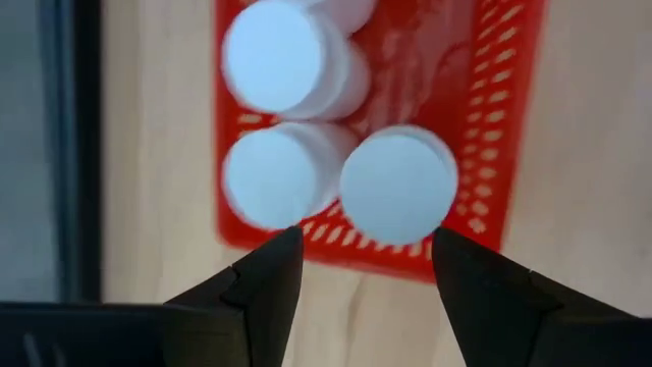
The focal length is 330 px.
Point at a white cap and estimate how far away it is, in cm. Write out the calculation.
Pixel: (399, 172)
Opposite edges: (357, 227), (442, 142)
Apparent span = sqrt((442 - 357)**2 + (227 - 142)**2) = 120 px
Real span ~ 3.9 cm
Distance = focal length * real span / apparent span = 330 * 3.9 / 120 = 10.7 cm
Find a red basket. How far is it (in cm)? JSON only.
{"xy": [449, 49], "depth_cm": 15.5}
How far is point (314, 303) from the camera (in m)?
0.197
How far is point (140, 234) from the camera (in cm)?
22.2
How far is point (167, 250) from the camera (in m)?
0.219
